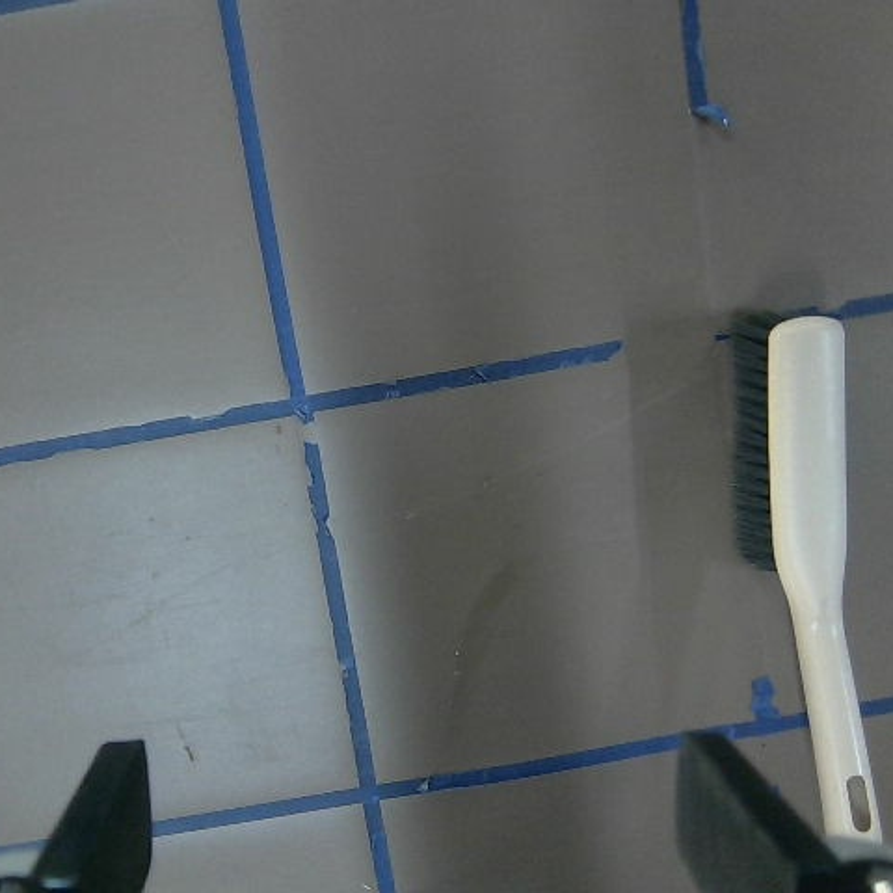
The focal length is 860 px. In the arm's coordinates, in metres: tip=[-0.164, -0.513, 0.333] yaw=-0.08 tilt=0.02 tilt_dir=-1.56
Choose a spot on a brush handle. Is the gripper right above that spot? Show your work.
Brush handle: pixel (808, 454)
Spot straight below the gripper: (360, 476)
Gap right in the image ≈ 0.236 m
Gap up in the image ≈ 0.017 m
Image right, in the arm's axes = (cos(yaw), sin(yaw)) = (cos(-0.08), sin(-0.08)) = (0.997, -0.080)
Image up, in the arm's axes = (-sin(yaw), cos(yaw)) = (0.080, 0.997)
Move = gap right × image right + gap up × image up = 0.236 × (0.997, -0.080) + 0.017 × (0.080, 0.997) = (0.237, -0.002) m
Target = tip + move = (-0.164, -0.513) + (0.237, -0.002) = (0.073, -0.515) m
Distance to move = √(0.237² + (-0.002)²) = 0.237 m
Lined up (within 0.02 m)? 0.237 ≥ 0.02, so no
